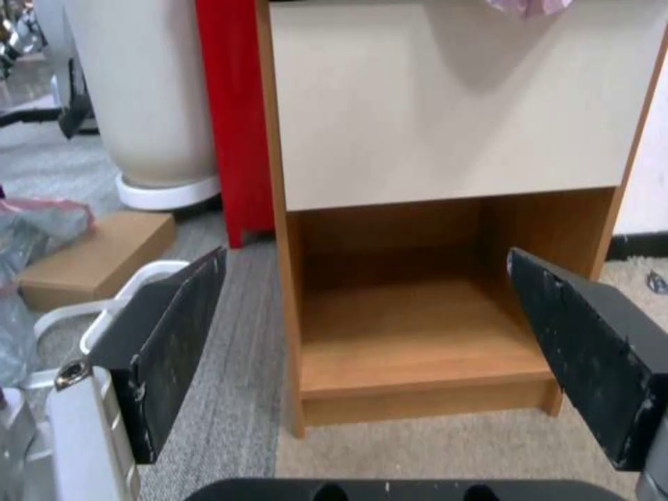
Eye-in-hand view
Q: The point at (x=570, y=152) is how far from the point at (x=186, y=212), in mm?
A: 1002
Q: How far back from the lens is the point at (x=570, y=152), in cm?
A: 34.7
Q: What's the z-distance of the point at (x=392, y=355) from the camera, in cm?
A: 50.8
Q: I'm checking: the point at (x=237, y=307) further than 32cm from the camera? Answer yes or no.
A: yes
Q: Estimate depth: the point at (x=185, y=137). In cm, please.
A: 90.9
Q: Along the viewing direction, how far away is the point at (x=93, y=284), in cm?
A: 70.6
